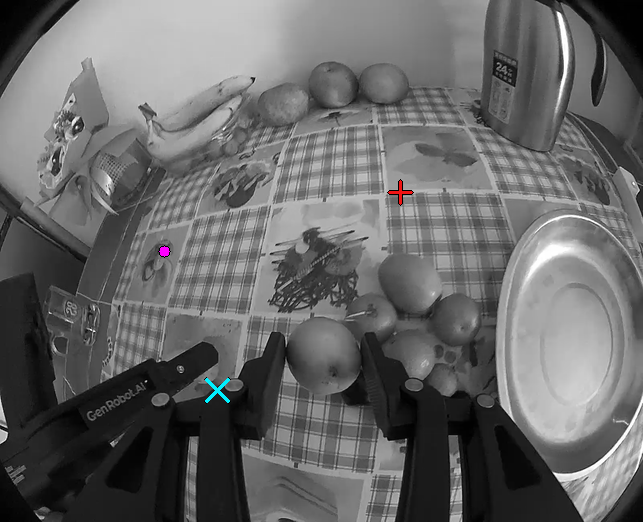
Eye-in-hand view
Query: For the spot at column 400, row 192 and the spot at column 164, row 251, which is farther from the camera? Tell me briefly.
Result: The spot at column 164, row 251, by depth.
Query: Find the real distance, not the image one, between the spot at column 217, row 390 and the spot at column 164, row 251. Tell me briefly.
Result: approx 12.0 in
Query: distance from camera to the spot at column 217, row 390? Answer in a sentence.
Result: That's 2.9 in.
